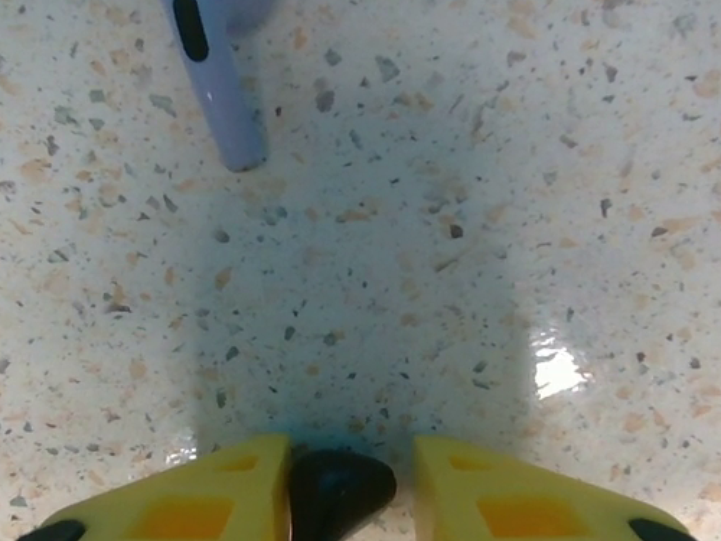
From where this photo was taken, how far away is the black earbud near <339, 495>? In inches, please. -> 3.4 inches
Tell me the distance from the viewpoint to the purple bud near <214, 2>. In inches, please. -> 2.6 inches
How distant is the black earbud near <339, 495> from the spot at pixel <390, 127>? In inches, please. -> 2.2 inches
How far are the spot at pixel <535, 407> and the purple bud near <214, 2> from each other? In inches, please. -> 3.0 inches
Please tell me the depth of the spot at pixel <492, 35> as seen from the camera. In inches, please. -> 3.0 inches
